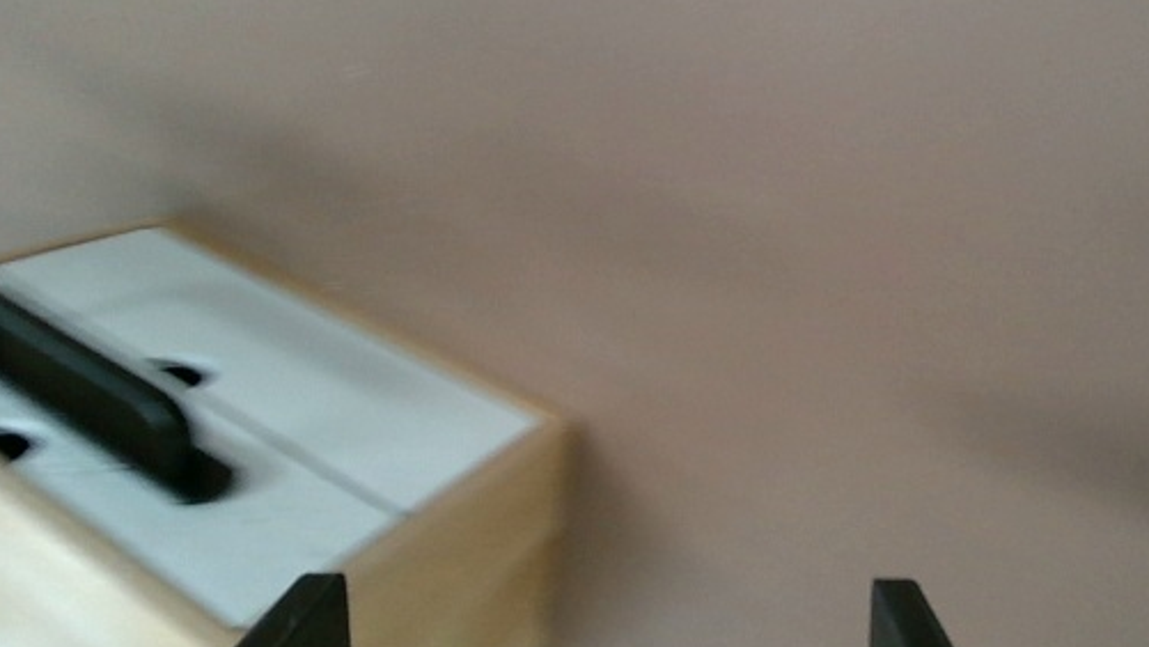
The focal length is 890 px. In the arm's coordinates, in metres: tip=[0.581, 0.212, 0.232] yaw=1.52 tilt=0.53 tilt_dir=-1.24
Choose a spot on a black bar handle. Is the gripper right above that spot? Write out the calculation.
Black bar handle: pixel (99, 395)
Spot straight below the gripper: (914, 271)
Gap right in the image ≈ -0.305 m
Gap up in the image ≈ -0.055 m
Image right, in the arm's axes = (cos(yaw), sin(yaw)) = (cos(1.52), sin(1.52)) = (0.051, 0.999)
Image up, in the arm's axes = (-sin(yaw), cos(yaw)) = (-0.999, 0.051)
Move = gap right × image right + gap up × image up = -0.305 × (0.051, 0.999) + (-0.055) × (-0.999, 0.051) = (0.039, -0.307) m
New position = tip + move = (0.581, 0.212) + (0.039, -0.307) = (0.620, -0.095) m
Distance to move = √(0.039² + (-0.307)²) = 0.309 m
Lined up (within 0.02 m)? 0.309 ≥ 0.02, so no
